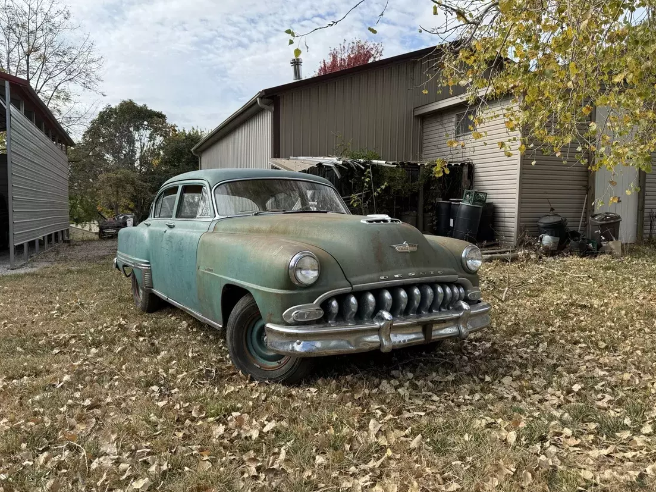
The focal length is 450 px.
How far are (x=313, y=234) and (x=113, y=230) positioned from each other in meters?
19.2

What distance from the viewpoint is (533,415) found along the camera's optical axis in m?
3.05

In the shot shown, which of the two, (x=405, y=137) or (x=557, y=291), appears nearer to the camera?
(x=557, y=291)

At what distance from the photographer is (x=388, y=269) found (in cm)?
329

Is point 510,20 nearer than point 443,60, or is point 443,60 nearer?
point 510,20

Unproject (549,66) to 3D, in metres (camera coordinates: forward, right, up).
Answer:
(4.77, 2.36, 1.91)

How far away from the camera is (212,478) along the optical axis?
2408 mm

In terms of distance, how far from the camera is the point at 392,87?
45.5ft

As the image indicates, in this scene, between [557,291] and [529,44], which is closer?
[529,44]

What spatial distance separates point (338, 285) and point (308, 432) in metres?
0.95

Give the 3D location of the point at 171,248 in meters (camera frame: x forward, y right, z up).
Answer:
(4.70, -1.62, -0.02)

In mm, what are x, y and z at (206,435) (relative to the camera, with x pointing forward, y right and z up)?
(2844, -758, -1176)

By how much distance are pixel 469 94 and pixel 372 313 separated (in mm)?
3708

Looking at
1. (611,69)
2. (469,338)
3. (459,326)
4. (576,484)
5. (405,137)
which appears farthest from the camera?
(405,137)

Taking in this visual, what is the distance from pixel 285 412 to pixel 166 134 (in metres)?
30.9

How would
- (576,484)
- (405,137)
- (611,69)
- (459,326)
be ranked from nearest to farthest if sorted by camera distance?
1. (576,484)
2. (459,326)
3. (611,69)
4. (405,137)

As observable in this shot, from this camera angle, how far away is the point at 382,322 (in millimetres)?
3080

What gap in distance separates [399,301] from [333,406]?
2.85ft

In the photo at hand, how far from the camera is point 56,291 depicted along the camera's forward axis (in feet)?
23.8

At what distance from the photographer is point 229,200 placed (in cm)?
445

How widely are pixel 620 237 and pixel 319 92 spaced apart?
8.97 metres

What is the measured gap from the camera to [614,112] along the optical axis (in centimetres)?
723

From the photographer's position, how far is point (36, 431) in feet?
9.49
